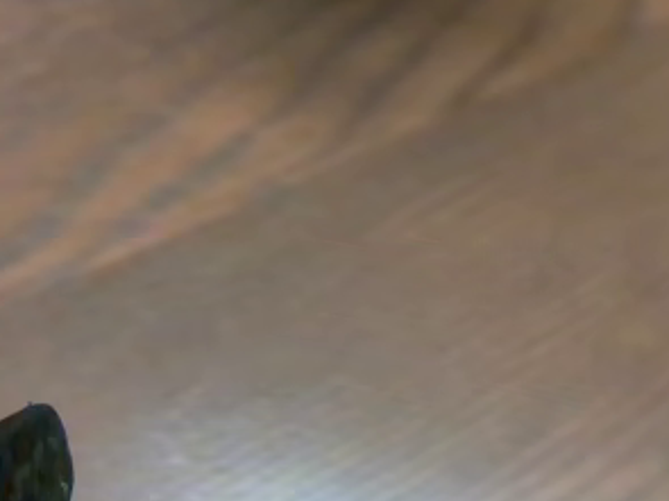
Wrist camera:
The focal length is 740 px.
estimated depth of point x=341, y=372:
262 millimetres
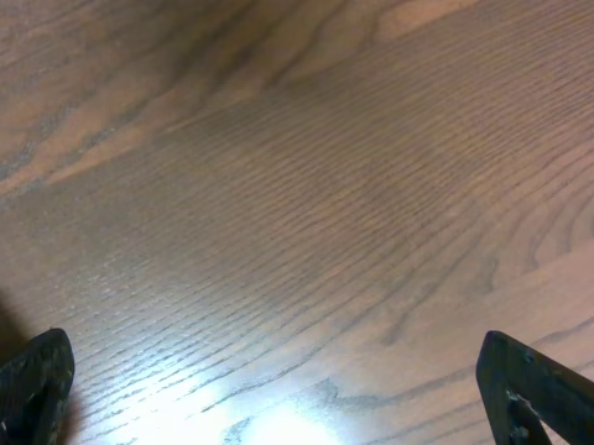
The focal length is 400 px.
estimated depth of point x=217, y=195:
242 millimetres
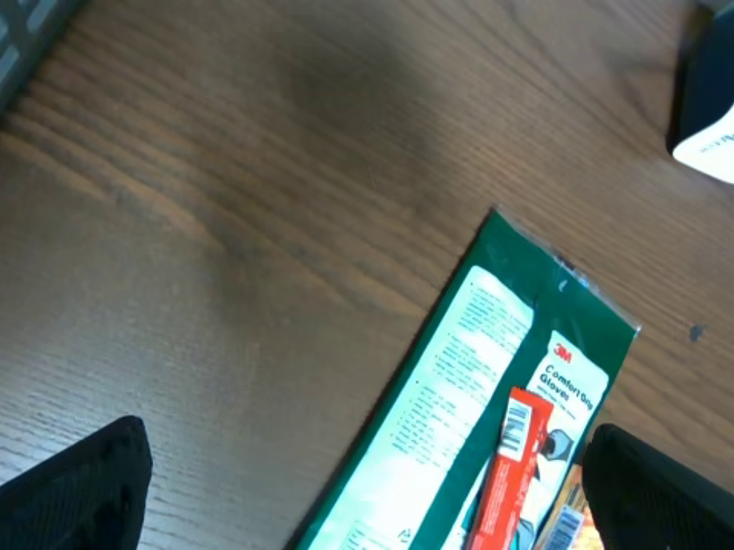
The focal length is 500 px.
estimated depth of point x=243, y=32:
283 millimetres
